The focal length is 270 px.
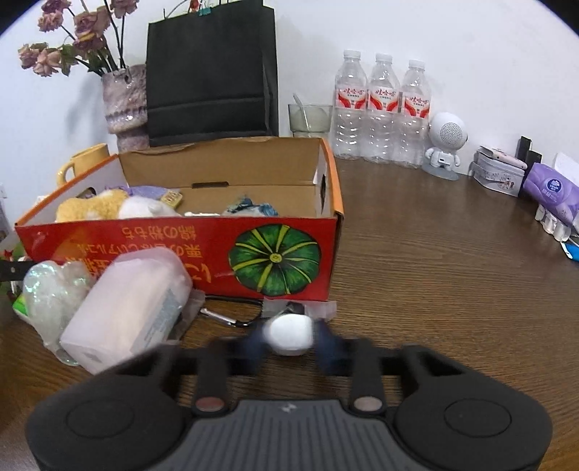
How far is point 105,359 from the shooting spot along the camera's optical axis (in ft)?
0.376

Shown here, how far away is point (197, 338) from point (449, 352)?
0.175 m

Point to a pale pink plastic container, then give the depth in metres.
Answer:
(130,301), 0.133 metres

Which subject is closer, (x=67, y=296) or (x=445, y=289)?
(x=67, y=296)

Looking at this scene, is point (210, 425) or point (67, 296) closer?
point (210, 425)

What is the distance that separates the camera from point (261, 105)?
0.403m

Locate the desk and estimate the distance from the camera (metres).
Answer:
[434,272], 0.224 metres

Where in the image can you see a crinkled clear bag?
[54, 290]

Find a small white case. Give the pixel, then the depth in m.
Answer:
(290, 334), 0.121 m

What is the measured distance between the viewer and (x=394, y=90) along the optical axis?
40.0cm

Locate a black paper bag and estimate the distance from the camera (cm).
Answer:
(212,69), 37.6 cm

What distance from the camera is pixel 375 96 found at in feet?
1.352

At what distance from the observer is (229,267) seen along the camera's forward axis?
179mm

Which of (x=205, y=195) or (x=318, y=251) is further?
(x=205, y=195)

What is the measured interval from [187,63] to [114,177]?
249 millimetres

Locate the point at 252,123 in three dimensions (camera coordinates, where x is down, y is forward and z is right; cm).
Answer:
(-24.1, 42.5, -6.7)

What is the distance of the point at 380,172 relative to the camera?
44.8 cm

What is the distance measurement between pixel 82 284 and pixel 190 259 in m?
0.086

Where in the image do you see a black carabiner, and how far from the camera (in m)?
(232, 312), 0.189 m

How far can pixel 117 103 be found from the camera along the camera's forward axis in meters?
0.412

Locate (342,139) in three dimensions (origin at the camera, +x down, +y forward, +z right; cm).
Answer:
(-23.9, 48.7, 10.2)

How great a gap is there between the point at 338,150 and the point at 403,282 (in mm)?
377

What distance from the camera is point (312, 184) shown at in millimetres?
369
